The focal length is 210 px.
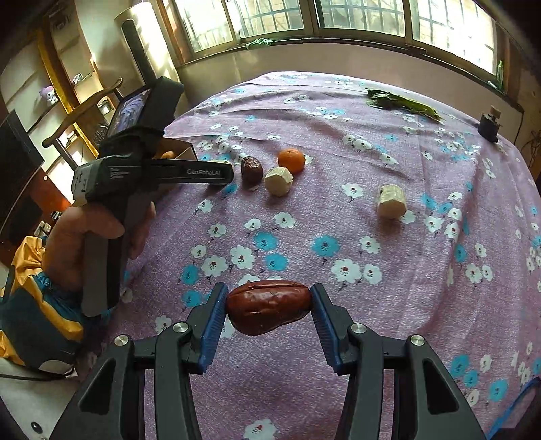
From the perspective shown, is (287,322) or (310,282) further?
(310,282)

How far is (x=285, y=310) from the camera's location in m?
0.102

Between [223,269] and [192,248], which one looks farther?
[192,248]

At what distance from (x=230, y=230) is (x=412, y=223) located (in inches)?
7.68

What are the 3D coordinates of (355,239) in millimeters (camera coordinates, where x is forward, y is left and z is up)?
(185, -84, -5)

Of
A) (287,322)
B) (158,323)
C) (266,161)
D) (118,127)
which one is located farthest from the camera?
(266,161)

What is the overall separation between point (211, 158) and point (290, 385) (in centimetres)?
32.4

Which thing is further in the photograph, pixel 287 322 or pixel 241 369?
pixel 241 369

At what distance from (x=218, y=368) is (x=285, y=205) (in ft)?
0.562

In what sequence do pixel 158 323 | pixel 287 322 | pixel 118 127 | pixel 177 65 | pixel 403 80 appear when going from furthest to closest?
pixel 177 65 → pixel 403 80 → pixel 158 323 → pixel 118 127 → pixel 287 322

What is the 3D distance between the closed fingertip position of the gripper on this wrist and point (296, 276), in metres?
0.050

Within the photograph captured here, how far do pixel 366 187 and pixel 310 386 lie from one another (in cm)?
20.7

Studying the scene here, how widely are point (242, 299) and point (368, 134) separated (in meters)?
0.314

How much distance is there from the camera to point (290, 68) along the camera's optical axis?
1057mm

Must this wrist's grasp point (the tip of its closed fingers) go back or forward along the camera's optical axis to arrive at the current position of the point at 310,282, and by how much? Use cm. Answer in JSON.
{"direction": "forward", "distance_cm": 4.2}

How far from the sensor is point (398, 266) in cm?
16.0

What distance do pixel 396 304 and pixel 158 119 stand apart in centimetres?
24.3

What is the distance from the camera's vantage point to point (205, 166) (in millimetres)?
173

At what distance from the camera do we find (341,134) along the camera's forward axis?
272mm

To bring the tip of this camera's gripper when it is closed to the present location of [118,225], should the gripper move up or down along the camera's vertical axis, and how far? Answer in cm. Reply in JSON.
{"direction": "up", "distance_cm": 4.2}

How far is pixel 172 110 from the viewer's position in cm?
13.9

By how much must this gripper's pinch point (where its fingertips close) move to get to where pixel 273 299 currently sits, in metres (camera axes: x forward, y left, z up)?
(-0.026, -0.002, 0.003)

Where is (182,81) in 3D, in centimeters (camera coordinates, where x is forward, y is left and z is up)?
(156.8, 86.9, 155.6)

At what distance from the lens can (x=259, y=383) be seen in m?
0.129

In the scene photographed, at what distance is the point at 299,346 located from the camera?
0.142 metres

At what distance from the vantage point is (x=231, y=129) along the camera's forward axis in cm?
36.7

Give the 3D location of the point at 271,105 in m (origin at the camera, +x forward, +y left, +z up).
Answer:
(0.403, -0.009, 0.288)
